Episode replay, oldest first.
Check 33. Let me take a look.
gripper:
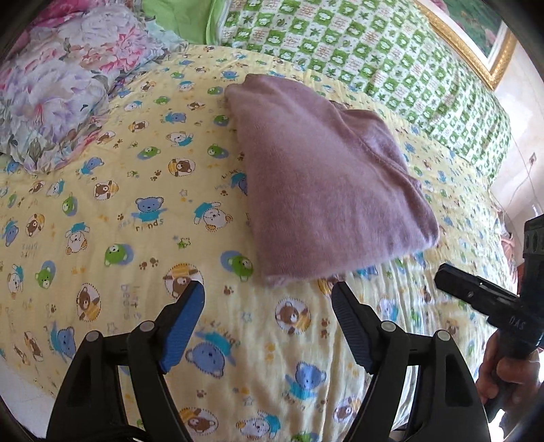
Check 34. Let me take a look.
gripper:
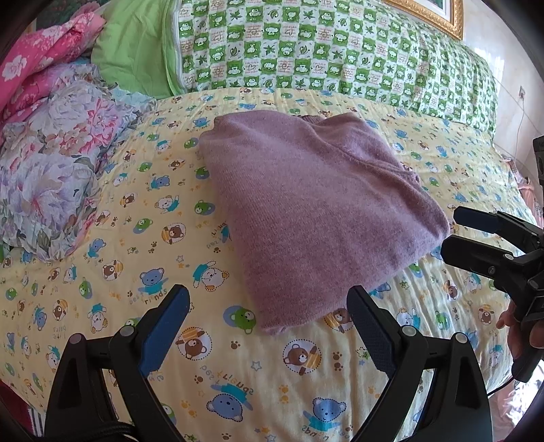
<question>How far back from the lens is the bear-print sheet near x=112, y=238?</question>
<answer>22.0cm, roughly.</answer>
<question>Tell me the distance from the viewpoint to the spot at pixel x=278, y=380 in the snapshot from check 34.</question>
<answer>Estimated at 13.4cm.</answer>
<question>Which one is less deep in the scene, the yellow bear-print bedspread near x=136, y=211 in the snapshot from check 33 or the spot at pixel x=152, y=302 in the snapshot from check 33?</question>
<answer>The spot at pixel x=152, y=302 in the snapshot from check 33, by the look of it.</answer>
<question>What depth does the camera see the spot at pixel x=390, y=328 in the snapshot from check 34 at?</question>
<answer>Roughly 6.9cm from the viewpoint.</answer>
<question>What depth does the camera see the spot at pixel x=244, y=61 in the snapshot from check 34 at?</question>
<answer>Close to 36.8cm.</answer>
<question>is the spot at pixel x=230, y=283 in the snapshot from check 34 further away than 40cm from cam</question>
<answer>no</answer>
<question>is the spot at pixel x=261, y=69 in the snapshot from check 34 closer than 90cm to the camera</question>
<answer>yes</answer>
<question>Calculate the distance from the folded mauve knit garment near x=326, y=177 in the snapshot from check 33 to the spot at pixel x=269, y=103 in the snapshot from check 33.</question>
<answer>Approximately 12.4cm.</answer>
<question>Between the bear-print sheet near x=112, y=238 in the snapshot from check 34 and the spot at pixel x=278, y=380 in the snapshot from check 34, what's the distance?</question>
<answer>It comes to 25.3cm.</answer>
